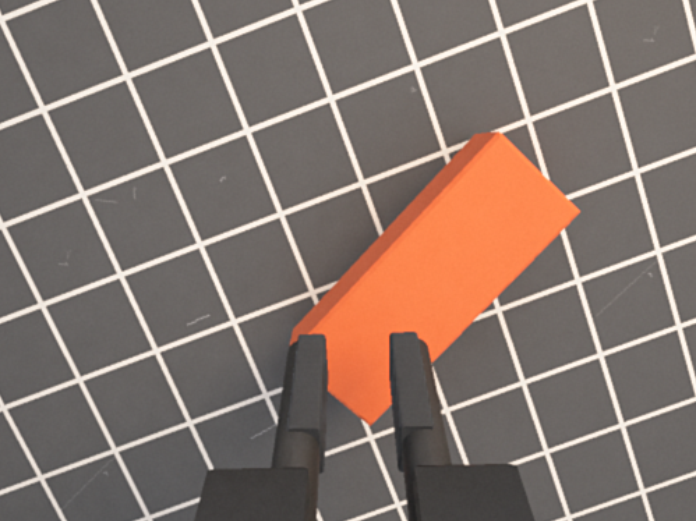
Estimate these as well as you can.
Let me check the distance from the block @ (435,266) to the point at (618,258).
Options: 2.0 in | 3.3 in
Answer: 3.3 in
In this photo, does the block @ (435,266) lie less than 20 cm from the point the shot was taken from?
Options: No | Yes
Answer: Yes
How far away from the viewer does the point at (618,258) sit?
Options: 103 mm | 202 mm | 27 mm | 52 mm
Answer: 202 mm
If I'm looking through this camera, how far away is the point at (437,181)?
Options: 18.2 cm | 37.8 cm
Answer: 18.2 cm
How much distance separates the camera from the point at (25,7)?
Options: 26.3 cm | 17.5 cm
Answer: 17.5 cm
